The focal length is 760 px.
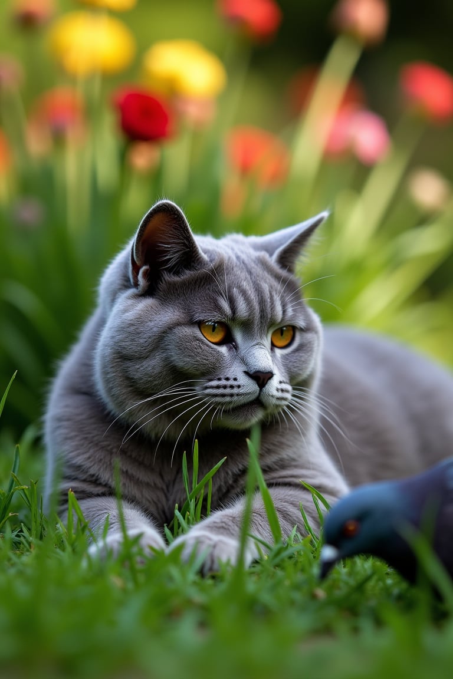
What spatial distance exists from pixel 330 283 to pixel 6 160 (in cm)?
176

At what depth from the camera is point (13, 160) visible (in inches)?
145

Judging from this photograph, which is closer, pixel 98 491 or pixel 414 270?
pixel 98 491

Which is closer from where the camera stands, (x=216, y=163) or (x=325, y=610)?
(x=325, y=610)

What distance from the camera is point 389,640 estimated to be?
101 cm

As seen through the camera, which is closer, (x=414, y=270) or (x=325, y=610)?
(x=325, y=610)

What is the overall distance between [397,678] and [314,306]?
2.65m

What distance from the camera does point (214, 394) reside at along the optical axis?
1.70 m

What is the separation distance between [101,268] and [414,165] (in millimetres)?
5366

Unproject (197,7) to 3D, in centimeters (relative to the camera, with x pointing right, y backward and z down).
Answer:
(-29, -751, -330)

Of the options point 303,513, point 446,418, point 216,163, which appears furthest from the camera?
point 216,163

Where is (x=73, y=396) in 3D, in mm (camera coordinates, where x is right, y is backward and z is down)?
(-405, -2000, 151)

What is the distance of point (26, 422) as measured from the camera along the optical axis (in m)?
3.28

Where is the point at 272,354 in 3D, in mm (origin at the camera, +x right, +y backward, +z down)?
(112, -1848, 37)

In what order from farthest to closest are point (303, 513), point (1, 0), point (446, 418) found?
1. point (1, 0)
2. point (446, 418)
3. point (303, 513)

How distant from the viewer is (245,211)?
11.3ft

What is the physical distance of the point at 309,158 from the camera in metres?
3.97

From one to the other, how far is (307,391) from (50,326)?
1.52 metres

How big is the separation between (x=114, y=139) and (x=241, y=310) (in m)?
2.19

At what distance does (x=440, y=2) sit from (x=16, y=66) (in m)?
5.57

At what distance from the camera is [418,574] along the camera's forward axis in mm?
1221

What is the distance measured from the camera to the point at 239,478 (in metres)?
1.85

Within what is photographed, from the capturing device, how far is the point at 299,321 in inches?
76.8
